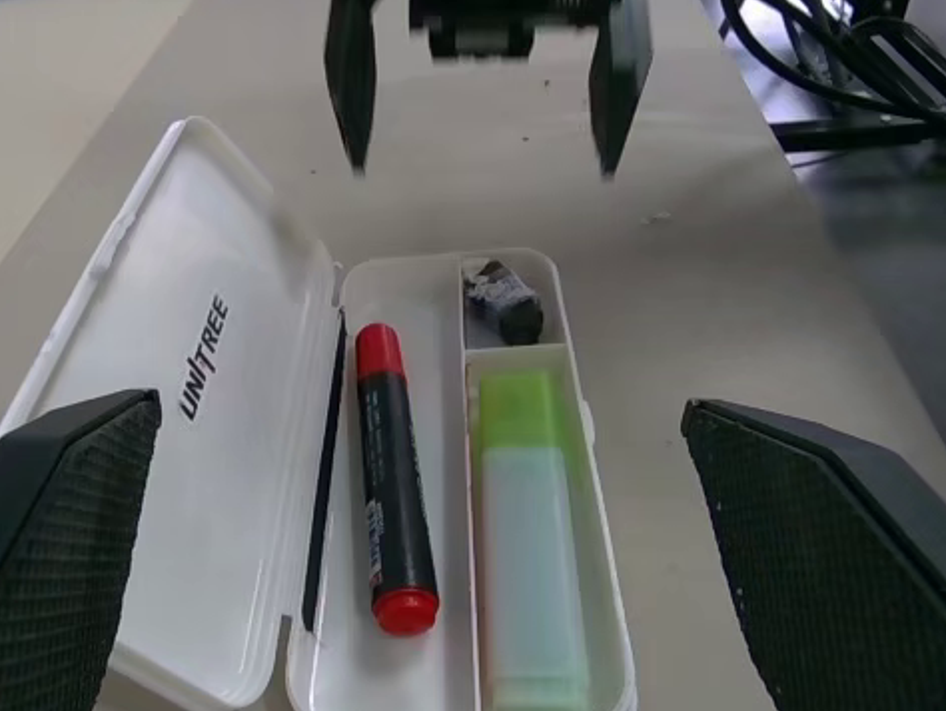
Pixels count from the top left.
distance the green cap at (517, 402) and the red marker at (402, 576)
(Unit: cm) 7.7cm
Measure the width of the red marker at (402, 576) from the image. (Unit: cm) 1.7cm
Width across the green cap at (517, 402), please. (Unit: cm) 2.5cm
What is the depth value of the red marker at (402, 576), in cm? 21.3cm
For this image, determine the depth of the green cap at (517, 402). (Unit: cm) 26.1cm
